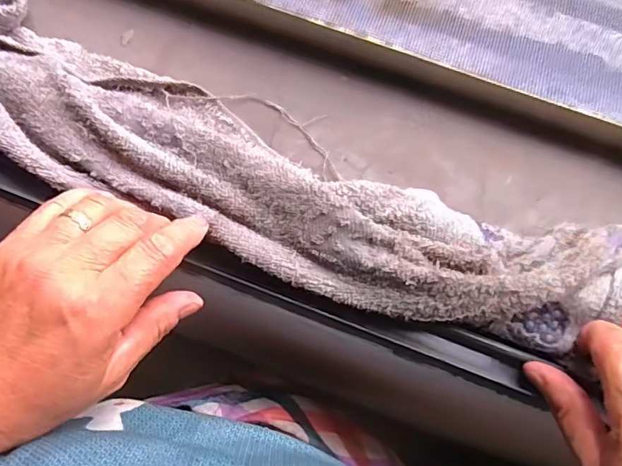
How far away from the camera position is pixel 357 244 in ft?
0.846

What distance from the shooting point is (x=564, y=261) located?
10.47 inches

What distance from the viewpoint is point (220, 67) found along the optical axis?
340 mm

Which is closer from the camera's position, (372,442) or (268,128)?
(268,128)

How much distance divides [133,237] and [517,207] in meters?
0.242

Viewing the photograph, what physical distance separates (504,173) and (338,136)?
113 mm

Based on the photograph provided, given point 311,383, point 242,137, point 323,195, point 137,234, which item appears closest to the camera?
point 137,234

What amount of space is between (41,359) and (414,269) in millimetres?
176

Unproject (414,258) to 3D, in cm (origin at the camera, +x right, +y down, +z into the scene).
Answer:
(5.2, 1.3, 26.0)

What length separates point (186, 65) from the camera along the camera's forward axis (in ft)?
1.096

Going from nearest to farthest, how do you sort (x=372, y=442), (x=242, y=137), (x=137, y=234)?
(x=137, y=234) → (x=242, y=137) → (x=372, y=442)

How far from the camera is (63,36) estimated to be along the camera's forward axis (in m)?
0.326

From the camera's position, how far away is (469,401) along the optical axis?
1.835 feet

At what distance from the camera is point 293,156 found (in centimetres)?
31.1

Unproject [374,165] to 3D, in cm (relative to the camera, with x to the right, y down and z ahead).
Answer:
(4.0, -4.4, 32.2)

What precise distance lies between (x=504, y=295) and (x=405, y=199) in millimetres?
70

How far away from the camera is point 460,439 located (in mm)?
560

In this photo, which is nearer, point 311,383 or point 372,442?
point 372,442

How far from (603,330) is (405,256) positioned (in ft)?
0.315

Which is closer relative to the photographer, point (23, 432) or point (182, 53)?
point (23, 432)

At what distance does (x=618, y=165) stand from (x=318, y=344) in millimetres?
423

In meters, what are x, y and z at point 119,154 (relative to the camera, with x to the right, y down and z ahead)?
(-0.109, -0.045, 0.263)

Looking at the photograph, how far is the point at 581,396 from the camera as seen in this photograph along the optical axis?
0.834ft
